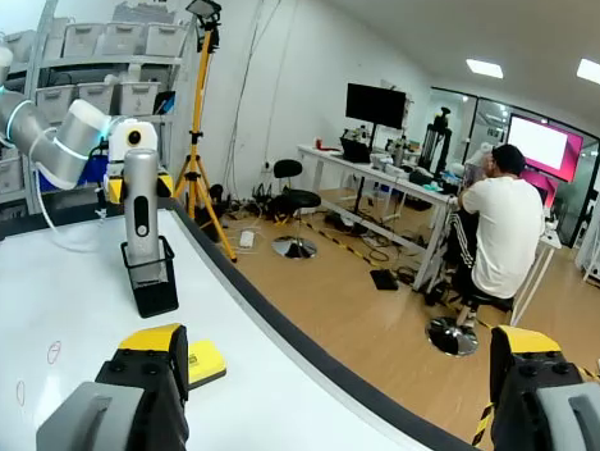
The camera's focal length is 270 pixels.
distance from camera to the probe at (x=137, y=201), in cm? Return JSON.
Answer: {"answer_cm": 31}
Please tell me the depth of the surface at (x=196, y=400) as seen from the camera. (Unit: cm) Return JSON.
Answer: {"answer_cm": 26}
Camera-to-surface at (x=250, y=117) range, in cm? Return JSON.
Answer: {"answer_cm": 270}
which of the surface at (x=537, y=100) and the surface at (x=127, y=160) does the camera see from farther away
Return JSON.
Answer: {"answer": "surface at (x=537, y=100)"}
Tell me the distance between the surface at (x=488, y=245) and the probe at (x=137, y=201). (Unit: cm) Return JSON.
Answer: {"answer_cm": 134}
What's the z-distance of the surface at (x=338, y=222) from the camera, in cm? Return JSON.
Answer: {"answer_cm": 287}
